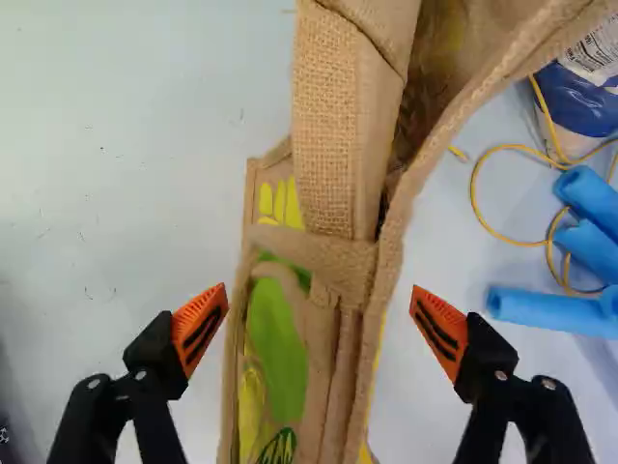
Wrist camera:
Verify: the surface at (x=560, y=412) has smaller depth from the camera than the surface at (x=575, y=116).
Answer: Yes.
Verify: the surface at (x=126, y=268) has smaller depth from the camera than the surface at (x=516, y=228).
Answer: Yes.
Estimate the camera's range to the surface at (x=287, y=13). Roughly is fine. Don't use digits.
Answer: Thirty-four centimetres.
